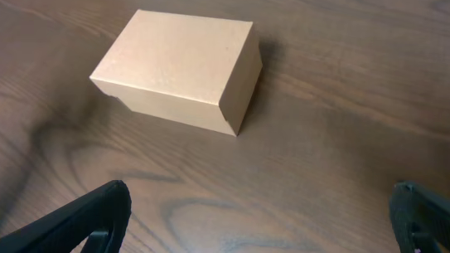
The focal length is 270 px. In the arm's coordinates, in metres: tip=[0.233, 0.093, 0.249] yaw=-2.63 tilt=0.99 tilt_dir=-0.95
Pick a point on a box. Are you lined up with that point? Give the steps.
Box: at (179, 67)
Going straight down, the gripper lands at: (294, 248)
Gap right in the picture ~ -0.127 m
Gap up in the picture ~ 0.197 m
Picture right, in the arm's axes = (cos(yaw), sin(yaw)) = (cos(-2.63), sin(-2.63)) = (-0.872, -0.490)
Picture up, in the arm's axes = (-sin(yaw), cos(yaw)) = (0.490, -0.872)
Move = gap right * picture right + gap up * picture up = -0.127 * (-0.872, -0.490) + 0.197 * (0.490, -0.872) = (0.207, -0.110) m
New position = tip + move = (0.233, 0.093) + (0.207, -0.110) = (0.440, -0.017) m
Length of the move = sqrt(0.207**2 + (-0.110)**2) = 0.234 m
Lined up (within 0.02 m)? 0.234 >= 0.02, so no
